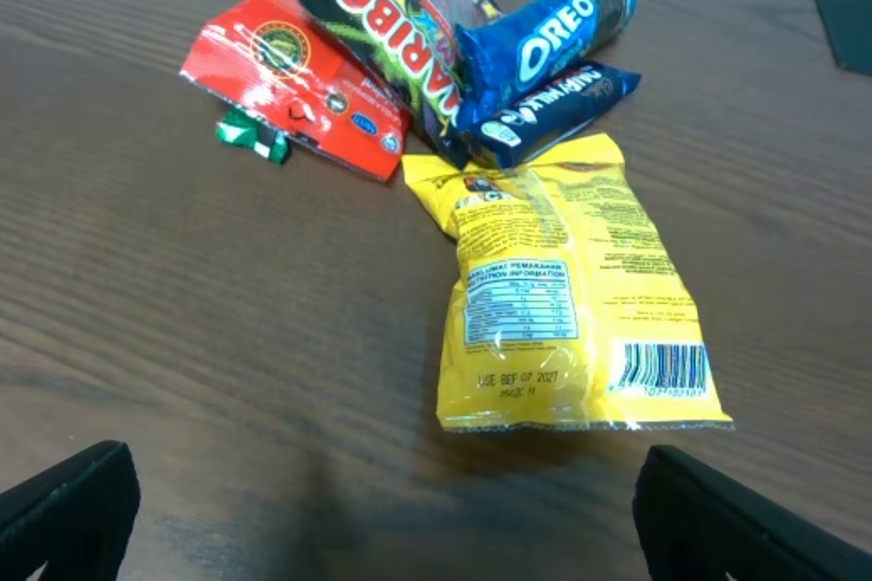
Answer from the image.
the red snack packet @ (264, 61) position wrt fingertips (cm):
6 left / 5 up / 21 forward
the dark blue packet @ (558, 109) in-plane fingertip correction (cm):
9 right / 3 up
the yellow packet @ (573, 353) lateral displacement from the jaws (cm):
7 right
forward gap from the gripper tips along the gripper's axis to the yellow packet @ (573, 353) (cm):
9
fingers to the dark blue packet @ (558, 109) forward along the approach axis (cm):
23
